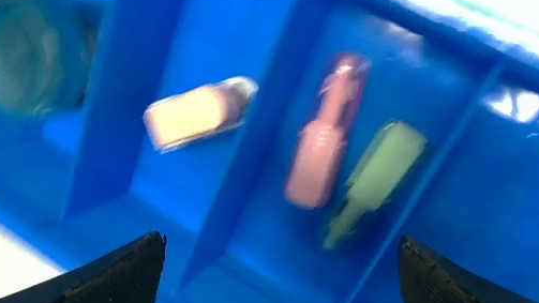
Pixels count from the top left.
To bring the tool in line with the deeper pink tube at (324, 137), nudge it right.
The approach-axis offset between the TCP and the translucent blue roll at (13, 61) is 0.095 m.
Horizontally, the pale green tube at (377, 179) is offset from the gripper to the right.
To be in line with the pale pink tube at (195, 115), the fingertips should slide 0.047 m to the left.
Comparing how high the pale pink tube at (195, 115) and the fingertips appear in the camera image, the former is higher.
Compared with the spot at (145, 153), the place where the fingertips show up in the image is lower.
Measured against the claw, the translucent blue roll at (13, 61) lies left.
